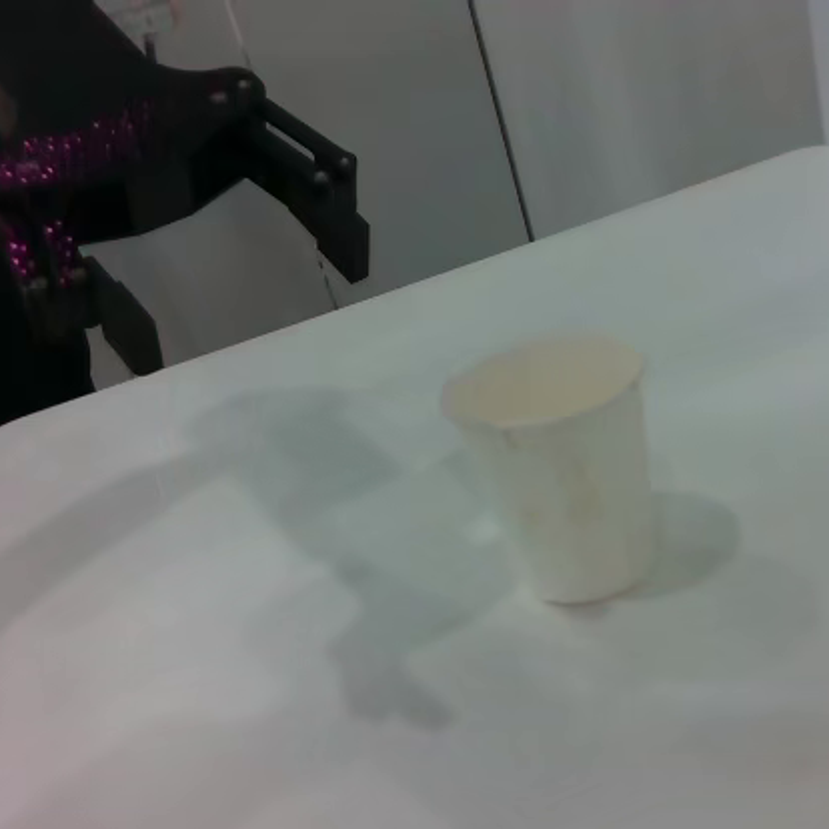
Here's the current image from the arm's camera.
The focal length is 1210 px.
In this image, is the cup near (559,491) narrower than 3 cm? nope
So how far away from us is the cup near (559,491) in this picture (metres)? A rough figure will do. Depth: 0.40 m.
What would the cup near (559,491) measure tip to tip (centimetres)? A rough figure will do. 10 cm.
